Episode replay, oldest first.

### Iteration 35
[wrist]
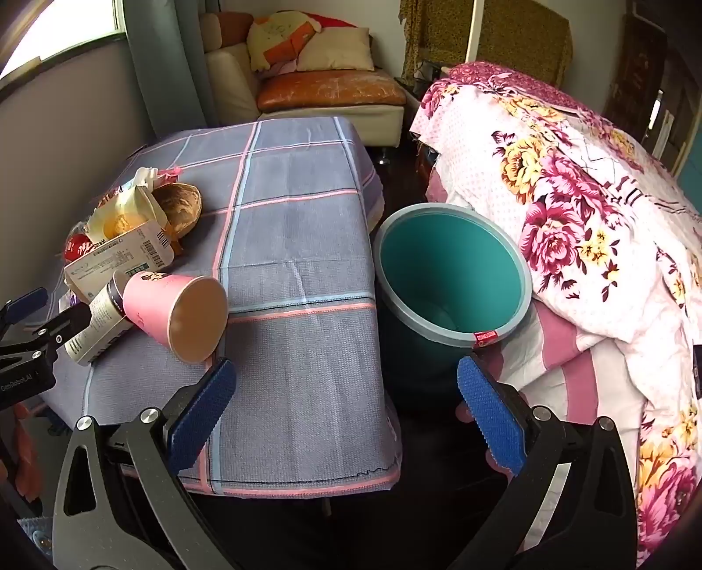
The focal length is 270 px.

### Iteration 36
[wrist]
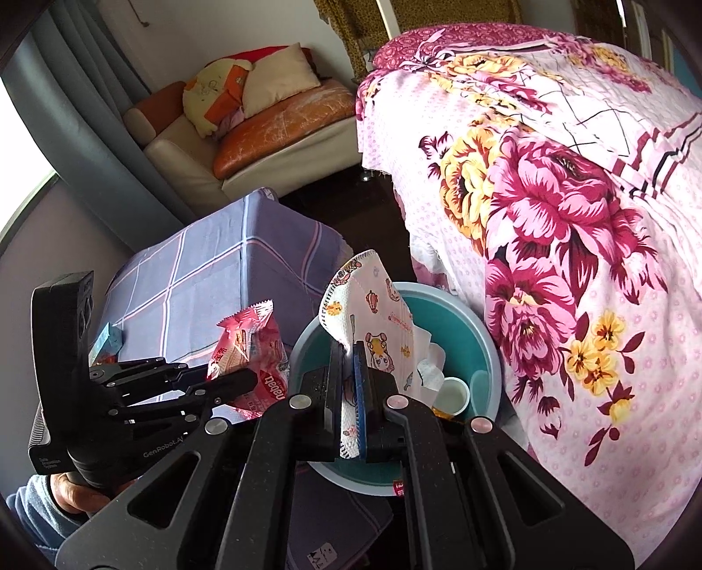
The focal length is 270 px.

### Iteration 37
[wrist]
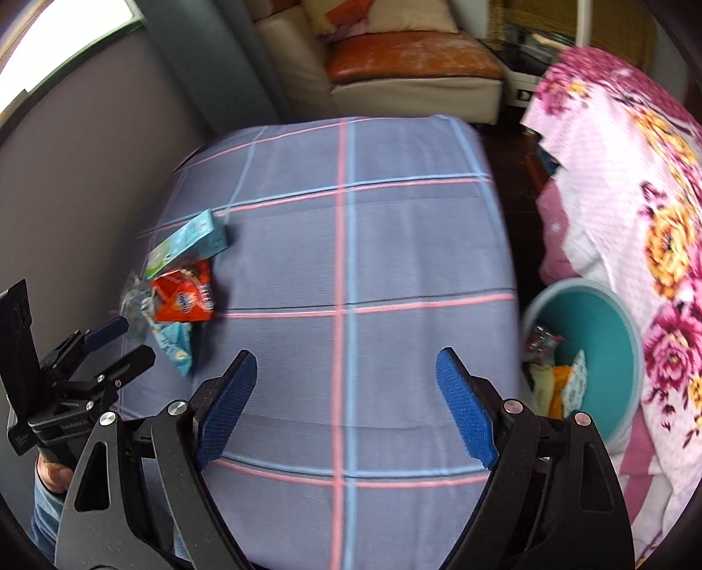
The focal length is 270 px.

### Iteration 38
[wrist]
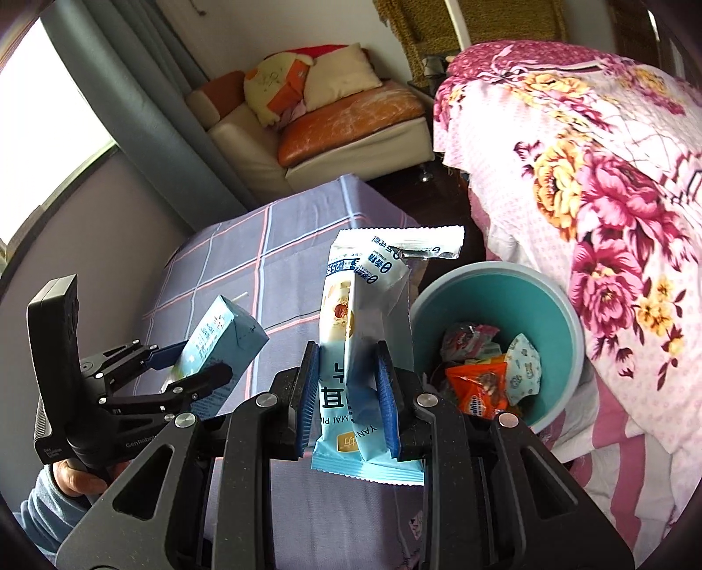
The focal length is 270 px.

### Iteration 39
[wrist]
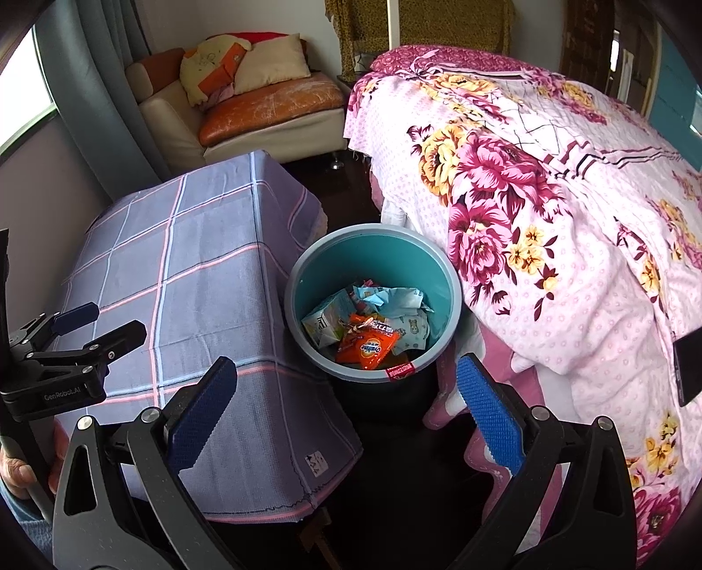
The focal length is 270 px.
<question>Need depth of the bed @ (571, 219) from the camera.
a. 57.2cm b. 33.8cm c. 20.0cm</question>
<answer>c</answer>
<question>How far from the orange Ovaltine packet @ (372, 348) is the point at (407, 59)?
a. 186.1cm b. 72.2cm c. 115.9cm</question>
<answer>b</answer>
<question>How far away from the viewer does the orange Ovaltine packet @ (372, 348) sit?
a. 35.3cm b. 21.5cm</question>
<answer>a</answer>
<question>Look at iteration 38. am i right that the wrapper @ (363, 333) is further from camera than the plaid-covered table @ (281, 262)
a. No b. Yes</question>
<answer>a</answer>
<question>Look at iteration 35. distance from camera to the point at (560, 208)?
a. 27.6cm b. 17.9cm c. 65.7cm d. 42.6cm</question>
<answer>a</answer>
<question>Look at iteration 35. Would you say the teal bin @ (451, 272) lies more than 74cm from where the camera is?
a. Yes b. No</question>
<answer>b</answer>
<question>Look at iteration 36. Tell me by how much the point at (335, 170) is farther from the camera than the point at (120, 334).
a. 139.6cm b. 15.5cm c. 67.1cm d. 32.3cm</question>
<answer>c</answer>
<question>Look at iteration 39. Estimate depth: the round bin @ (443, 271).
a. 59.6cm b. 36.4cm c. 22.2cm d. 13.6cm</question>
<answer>b</answer>
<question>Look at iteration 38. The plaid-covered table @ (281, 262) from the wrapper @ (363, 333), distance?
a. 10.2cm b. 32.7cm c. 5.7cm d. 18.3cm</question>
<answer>b</answer>
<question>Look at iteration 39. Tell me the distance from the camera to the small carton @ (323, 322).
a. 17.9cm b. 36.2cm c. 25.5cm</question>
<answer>b</answer>
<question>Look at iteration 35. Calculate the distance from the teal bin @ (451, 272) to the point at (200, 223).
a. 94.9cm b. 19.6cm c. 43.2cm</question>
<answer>c</answer>
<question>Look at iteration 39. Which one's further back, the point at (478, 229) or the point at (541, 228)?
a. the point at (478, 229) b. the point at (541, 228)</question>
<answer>a</answer>
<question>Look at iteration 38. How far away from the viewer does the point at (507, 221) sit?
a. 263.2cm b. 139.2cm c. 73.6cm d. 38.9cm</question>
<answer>d</answer>
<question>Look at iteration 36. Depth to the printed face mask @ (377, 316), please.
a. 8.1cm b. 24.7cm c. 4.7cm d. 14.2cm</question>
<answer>d</answer>
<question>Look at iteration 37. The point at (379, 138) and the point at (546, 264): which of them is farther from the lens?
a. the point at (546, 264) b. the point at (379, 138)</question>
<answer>a</answer>
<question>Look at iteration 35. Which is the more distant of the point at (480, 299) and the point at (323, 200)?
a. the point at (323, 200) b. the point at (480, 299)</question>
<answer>b</answer>
